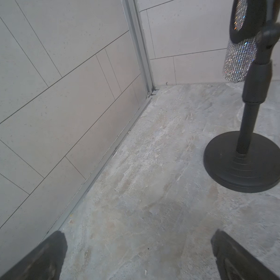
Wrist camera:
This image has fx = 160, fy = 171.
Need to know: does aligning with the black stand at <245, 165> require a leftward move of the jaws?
Nope.
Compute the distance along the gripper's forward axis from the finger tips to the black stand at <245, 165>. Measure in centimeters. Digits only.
13.9
